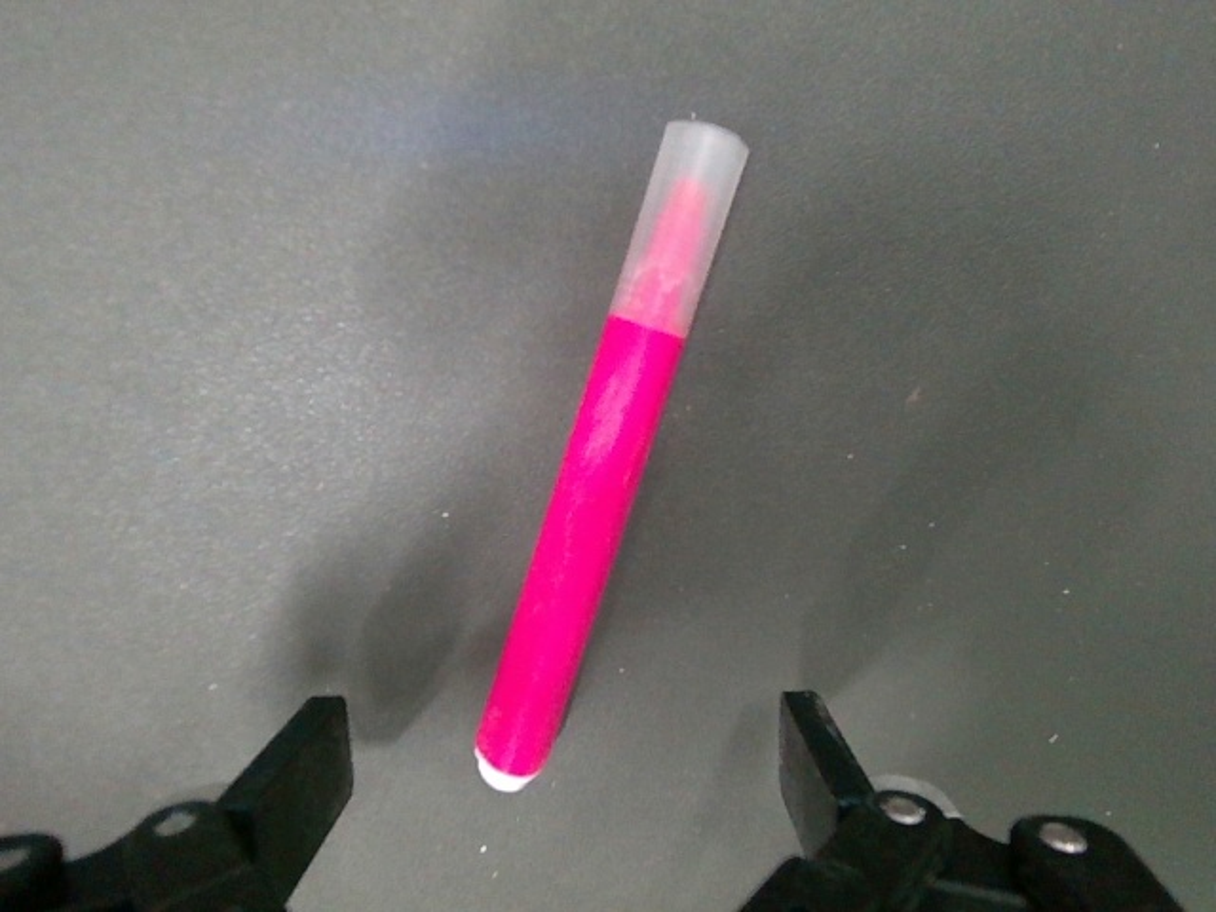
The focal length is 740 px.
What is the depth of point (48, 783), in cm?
15.3
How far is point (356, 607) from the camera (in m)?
0.151
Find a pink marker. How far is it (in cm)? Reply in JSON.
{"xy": [694, 179], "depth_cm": 13.5}
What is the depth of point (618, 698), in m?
0.162
